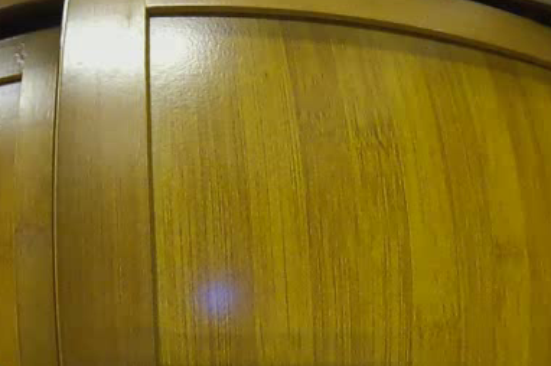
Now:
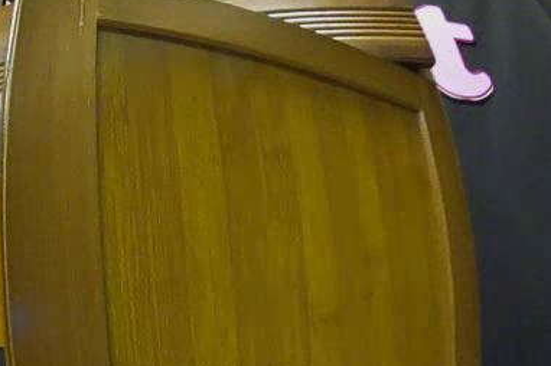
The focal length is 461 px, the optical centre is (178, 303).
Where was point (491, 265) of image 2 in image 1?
hidden
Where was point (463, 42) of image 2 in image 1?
hidden
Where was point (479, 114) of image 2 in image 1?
hidden
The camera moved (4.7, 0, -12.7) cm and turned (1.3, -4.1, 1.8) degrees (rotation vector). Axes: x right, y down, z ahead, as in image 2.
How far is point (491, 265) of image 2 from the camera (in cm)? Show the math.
Same point in image 1: hidden, so can't triangulate
Depth ≈ 75.5 cm
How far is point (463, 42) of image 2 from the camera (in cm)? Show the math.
Same point in image 1: hidden, so can't triangulate
Depth ≈ 74.7 cm
